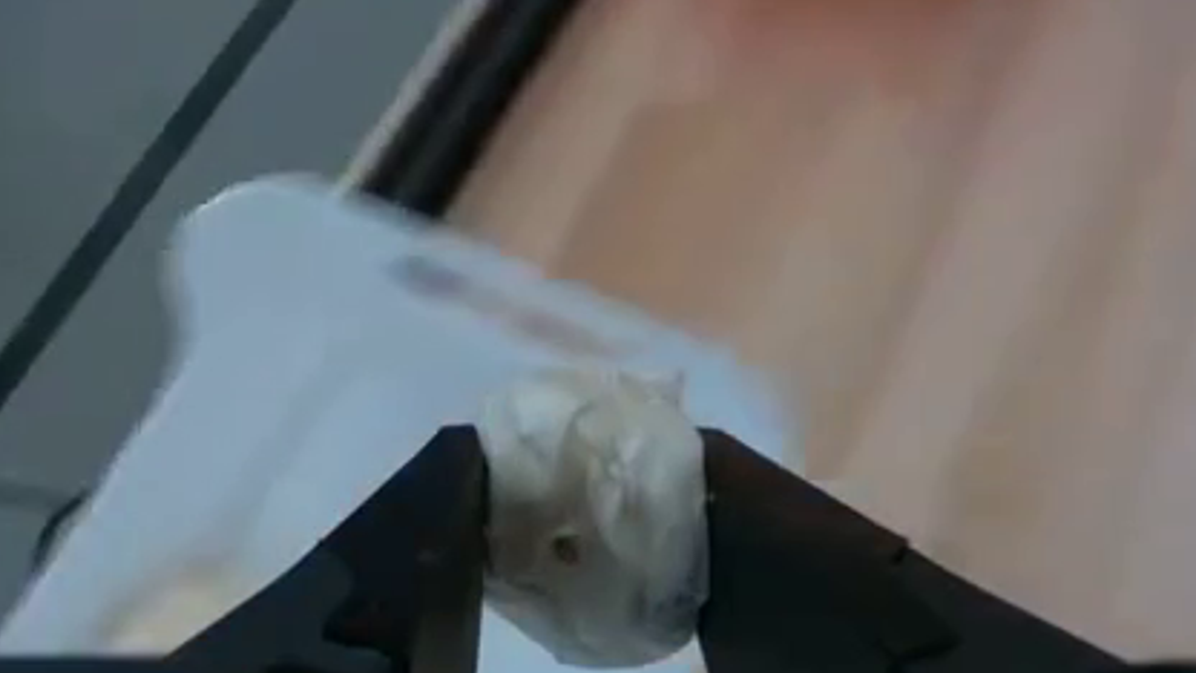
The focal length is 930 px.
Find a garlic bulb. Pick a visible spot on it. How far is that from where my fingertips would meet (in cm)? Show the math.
Where the fingertips would meet: pixel (599, 479), depth ≈ 11.0 cm
Garlic bulb: pixel (587, 507), depth ≈ 9.3 cm
Forward = object depth - fingertip depth = 9.3 - 11.0 = -1.7 cm
Right of the fingertips ≈ -0.3 cm
Down from the fingertips ≈ 0.0 cm
Distance = √(forward² + right² + down²) = √((-1.7)² + (-0.3)² + 0.0²) = 1.7 cm
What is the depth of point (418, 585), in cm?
6.8
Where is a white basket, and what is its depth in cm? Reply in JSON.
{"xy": [306, 363], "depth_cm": 24.8}
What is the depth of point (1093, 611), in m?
0.20
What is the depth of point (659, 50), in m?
0.29
